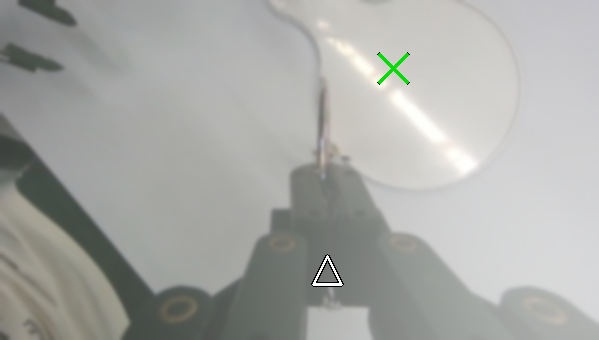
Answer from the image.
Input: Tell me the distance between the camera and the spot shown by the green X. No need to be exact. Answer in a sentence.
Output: The distance from the camera to the spot shown by the green X is 29 centimeters.
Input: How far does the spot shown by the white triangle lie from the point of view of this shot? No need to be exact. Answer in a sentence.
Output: From where the picture was taken, the spot shown by the white triangle is about 8 centimeters away.
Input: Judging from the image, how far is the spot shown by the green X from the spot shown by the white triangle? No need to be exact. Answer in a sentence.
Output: The spot shown by the green X and the spot shown by the white triangle sit about 25 centimeters from each other.
